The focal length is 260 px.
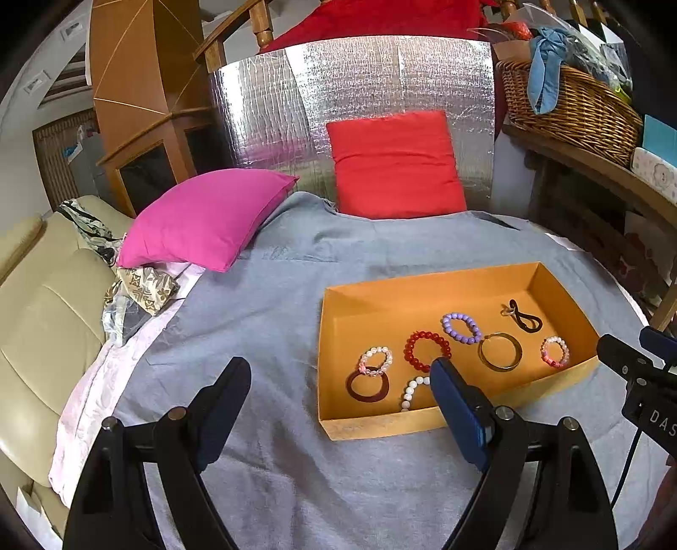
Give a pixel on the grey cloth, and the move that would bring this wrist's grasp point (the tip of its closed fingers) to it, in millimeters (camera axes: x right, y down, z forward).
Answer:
(262, 305), offset (-136, -9, 322)

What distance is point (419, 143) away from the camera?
2.275 ft

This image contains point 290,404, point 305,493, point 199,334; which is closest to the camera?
point 305,493

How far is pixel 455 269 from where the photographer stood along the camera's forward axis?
0.445 m

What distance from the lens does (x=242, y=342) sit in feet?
1.274

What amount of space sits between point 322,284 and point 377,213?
0.338 metres

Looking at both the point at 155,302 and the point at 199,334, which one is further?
the point at 155,302

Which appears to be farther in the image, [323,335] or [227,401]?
[323,335]

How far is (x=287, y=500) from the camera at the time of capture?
203 millimetres

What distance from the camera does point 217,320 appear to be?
0.440m

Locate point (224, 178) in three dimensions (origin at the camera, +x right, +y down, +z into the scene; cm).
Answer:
(-27.4, -26.8, 53.6)

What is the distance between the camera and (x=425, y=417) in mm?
217

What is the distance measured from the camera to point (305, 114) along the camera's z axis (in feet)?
2.427

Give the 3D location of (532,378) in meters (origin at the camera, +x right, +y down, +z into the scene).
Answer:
(0.249, 0.113, 0.251)

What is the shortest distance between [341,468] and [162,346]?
381 millimetres

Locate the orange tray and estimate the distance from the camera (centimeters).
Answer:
[381,423], 22.1 centimeters

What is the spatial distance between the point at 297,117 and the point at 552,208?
1046 millimetres

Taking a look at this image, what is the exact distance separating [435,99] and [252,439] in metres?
1.018

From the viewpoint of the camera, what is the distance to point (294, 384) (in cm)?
32.2
